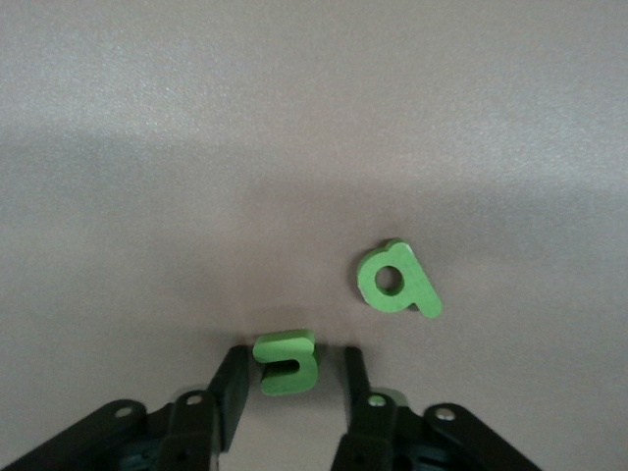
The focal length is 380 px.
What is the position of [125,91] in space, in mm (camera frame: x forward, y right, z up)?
(137, -70, 54)

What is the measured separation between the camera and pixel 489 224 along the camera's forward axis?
14.3 cm

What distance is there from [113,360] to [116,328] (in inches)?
0.59

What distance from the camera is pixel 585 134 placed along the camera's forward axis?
5.33 inches

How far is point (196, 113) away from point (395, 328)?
0.366 feet

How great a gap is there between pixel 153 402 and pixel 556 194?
0.182m

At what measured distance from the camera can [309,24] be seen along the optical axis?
13.1 centimetres

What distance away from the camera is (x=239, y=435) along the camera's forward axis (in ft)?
0.537

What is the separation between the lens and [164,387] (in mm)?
160

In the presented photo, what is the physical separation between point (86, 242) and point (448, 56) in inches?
5.98

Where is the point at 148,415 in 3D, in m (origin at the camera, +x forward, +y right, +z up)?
(0.115, -0.052, -0.054)

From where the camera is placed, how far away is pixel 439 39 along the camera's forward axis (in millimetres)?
130

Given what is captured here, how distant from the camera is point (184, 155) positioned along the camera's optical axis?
0.141 meters

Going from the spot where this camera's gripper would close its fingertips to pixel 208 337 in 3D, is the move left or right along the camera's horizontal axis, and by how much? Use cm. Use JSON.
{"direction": "left", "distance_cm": 3.4}

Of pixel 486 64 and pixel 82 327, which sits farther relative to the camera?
pixel 82 327

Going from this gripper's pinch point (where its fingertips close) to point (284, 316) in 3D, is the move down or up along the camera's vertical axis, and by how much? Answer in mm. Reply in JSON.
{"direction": "up", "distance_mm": 32}

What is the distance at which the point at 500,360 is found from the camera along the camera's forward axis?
6.03 inches

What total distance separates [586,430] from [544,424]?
1.8 cm

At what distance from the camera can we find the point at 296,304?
151 millimetres

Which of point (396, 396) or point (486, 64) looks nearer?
point (486, 64)

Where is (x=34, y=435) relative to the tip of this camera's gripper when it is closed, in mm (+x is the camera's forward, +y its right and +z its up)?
(2, -114, -24)

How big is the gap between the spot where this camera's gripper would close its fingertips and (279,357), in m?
0.024

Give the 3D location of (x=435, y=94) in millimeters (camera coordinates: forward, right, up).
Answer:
(134, 42, 51)

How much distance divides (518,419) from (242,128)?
16.2 centimetres

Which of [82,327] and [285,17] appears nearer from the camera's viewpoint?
[285,17]
